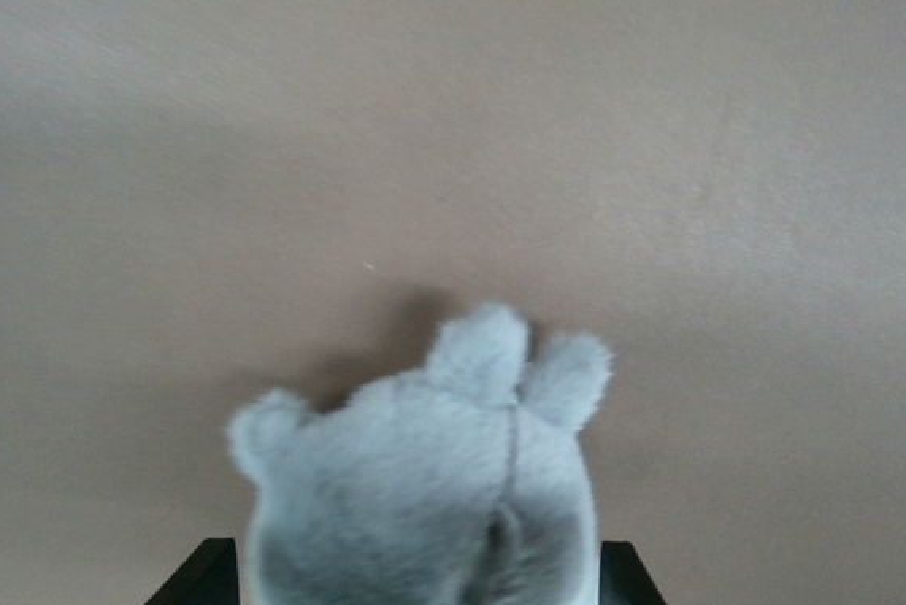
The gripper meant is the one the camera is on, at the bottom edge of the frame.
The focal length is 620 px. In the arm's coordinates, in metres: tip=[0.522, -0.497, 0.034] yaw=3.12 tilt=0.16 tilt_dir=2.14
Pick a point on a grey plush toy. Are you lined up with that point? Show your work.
Grey plush toy: pixel (421, 513)
Where the gripper would land: (418, 576)
Gap right in the image ≈ 0.000 m
Gap up in the image ≈ 0.028 m
Image right, in the arm's axes = (cos(yaw), sin(yaw)) = (cos(3.12), sin(3.12)) = (-1.000, 0.022)
Image up, in the arm's axes = (-sin(yaw), cos(yaw)) = (-0.022, -1.000)
Move = gap right · image right + gap up · image up = 0.000 · (-1.000, 0.022) + 0.028 · (-0.022, -1.000) = (-0.001, -0.028) m
Target = tip + move = (0.522, -0.497) + (-0.001, -0.028) = (0.521, -0.525) m
Length of the move = √((-0.001)² + (-0.028)²) = 0.028 m
Lined up (within 0.02 m)? 0.028 ≥ 0.02, so no
